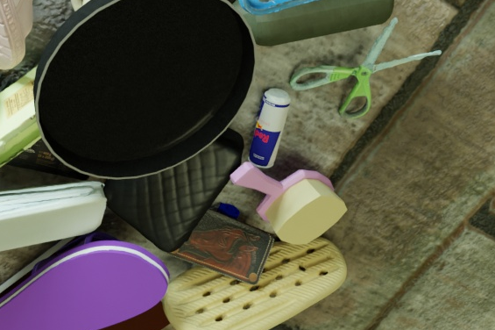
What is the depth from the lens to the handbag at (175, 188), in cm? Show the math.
Opposite edges: (107, 207), (243, 150)
Physical size across the line of sight ~ 17.2 cm
Apparent size = sqrt((243 - 107)**2 + (207 - 150)**2) = 147 px
Focal length ~ 800 px
Depth = focal length * physical size / apparent size = 800 * 17.2 / 147 = 93.6 cm
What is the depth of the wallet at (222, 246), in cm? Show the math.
Opposite edges: (191, 232), (265, 262)
Physical size across the line of sight ~ 10.0 cm
Apparent size = sqrt((265 - 191)**2 + (262 - 232)**2) = 80 px
Depth = focal length * physical size / apparent size = 800 * 10.0 / 80 = 100.0 cm
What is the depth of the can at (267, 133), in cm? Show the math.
Opposite edges: (279, 88), (258, 167)
Physical size across the line of sight ~ 9.8 cm
Apparent size = sqrt((279 - 258)**2 + (167 - 88)**2) = 82 px
Depth = focal length * physical size / apparent size = 800 * 9.8 / 82 = 95.6 cm
